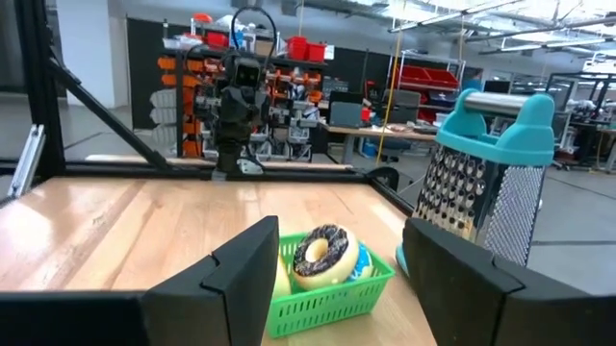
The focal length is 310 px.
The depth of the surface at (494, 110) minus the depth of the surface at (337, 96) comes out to -1.92 m.
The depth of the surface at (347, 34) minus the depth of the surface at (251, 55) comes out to 4.44 m.
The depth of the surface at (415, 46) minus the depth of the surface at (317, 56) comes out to 2.97 m.
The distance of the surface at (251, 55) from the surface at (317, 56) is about 1.73 m.
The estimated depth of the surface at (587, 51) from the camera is 4.96 m.
